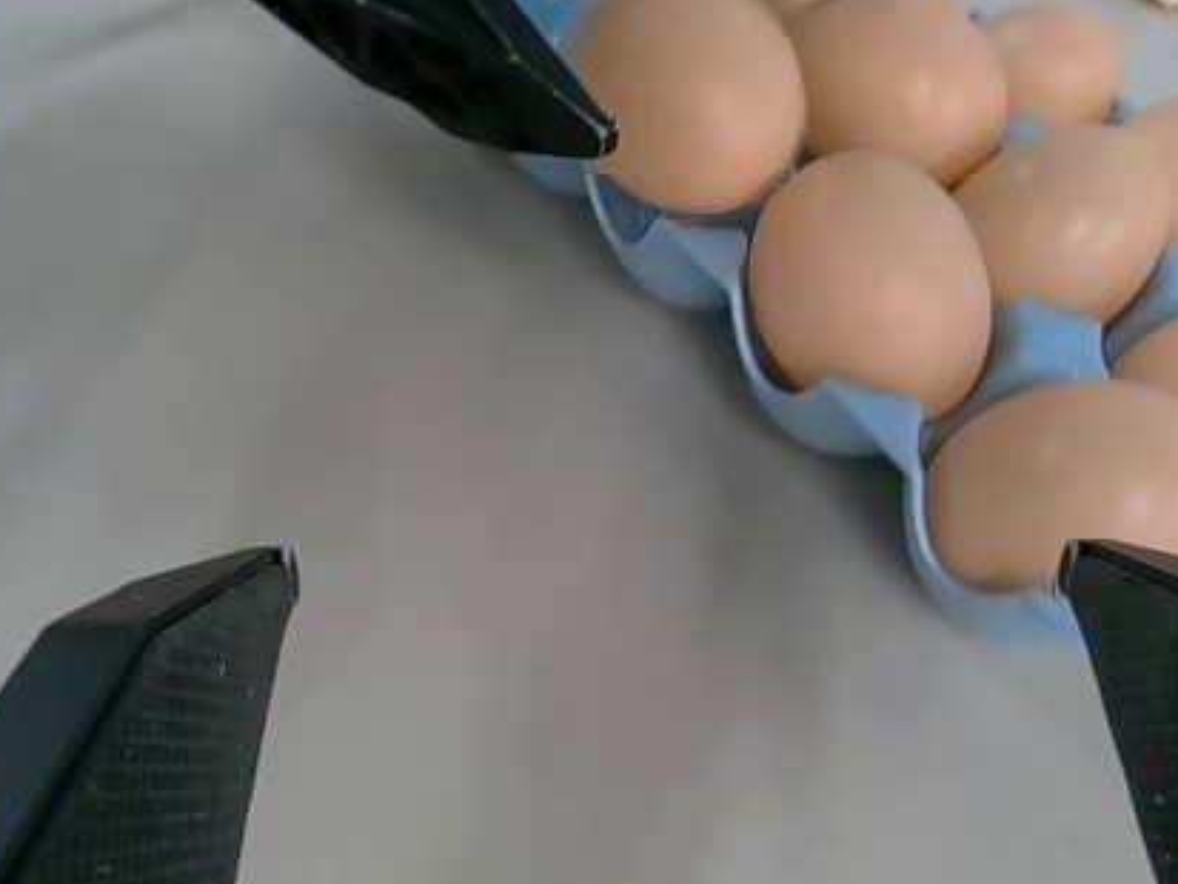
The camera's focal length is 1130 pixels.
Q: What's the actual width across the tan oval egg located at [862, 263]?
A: approximately 0.04 metres
